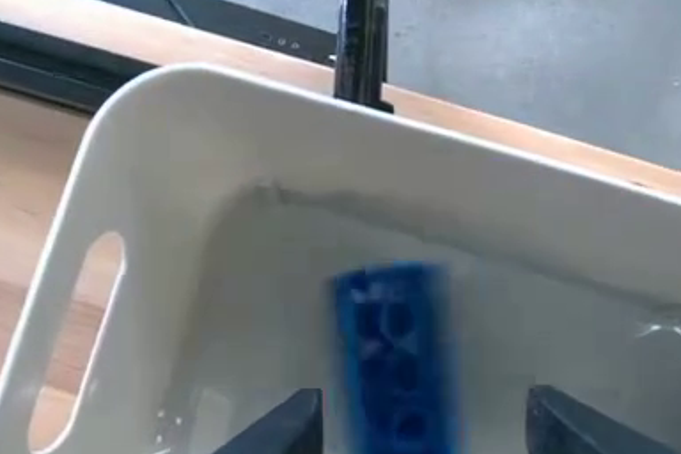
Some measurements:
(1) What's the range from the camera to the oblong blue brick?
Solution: The depth is 7.7 in.
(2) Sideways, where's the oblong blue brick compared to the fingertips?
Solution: Best guess: 0.2 in left.
